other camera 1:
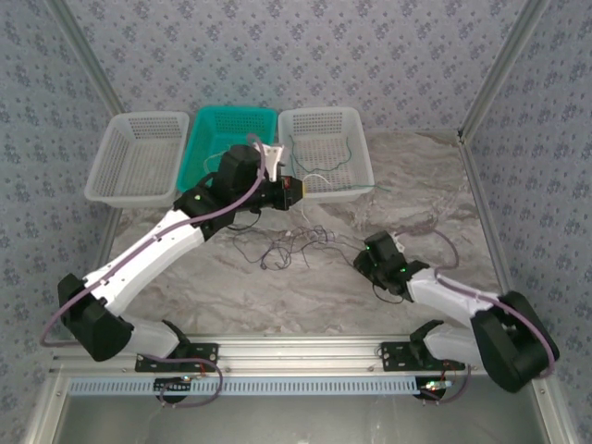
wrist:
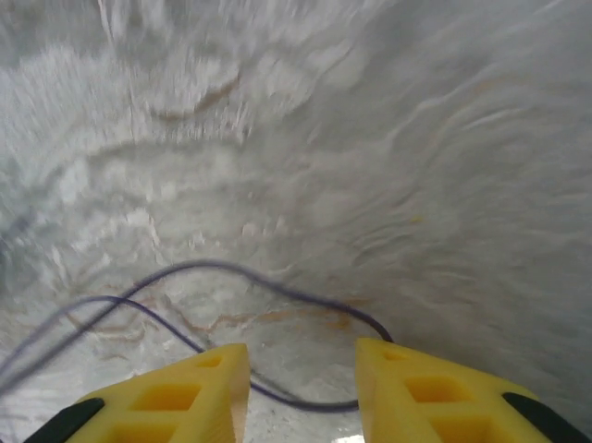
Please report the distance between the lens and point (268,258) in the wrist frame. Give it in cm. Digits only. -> 11.1
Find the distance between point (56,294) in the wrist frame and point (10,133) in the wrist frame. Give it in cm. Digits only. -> 8.2
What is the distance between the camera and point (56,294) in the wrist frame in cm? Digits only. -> 16.7
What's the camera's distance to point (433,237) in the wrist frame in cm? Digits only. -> 8.8
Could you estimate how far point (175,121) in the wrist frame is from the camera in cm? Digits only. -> 12.4
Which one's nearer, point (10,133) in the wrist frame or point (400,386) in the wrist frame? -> point (400,386) in the wrist frame
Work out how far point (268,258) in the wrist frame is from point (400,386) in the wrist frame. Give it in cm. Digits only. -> 5.6
